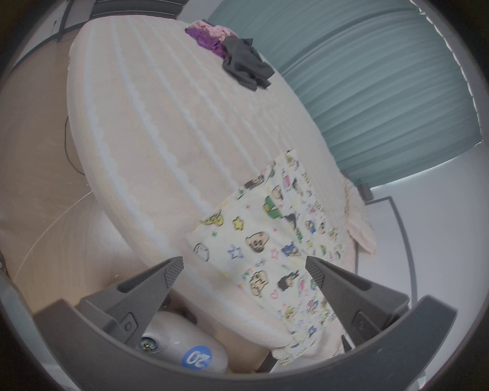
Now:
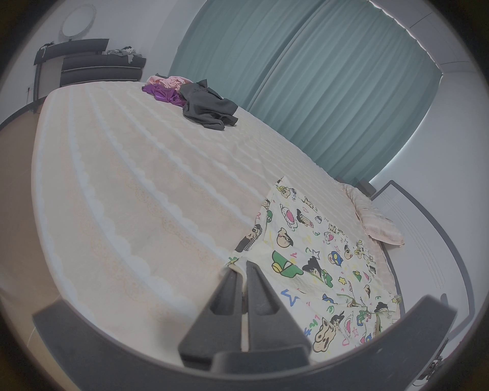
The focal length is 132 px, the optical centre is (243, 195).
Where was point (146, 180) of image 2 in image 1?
[191, 119]
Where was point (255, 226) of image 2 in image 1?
[260, 176]
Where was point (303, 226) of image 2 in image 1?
[294, 191]
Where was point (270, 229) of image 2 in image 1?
[270, 182]
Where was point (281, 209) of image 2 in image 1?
[282, 172]
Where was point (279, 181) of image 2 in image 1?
[288, 151]
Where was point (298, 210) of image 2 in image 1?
[295, 179]
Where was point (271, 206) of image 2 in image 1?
[276, 167]
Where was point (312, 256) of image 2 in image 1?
[293, 213]
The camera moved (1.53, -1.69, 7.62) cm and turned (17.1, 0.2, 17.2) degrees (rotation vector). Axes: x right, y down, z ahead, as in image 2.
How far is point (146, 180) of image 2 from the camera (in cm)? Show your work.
Match in image 1: (191, 119)
Lens distortion: too large to triangulate
Depth by eye: about 16.4 cm
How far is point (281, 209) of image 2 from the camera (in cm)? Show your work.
Match in image 1: (282, 172)
Lens distortion: small
Corrected for the turn = (282, 172) rotated by (-17.1, -0.2, -17.2) degrees = (278, 201)
Shift in y = 201 - 209 = -8 px, too small to triangulate
Depth by eye: about 28.1 cm
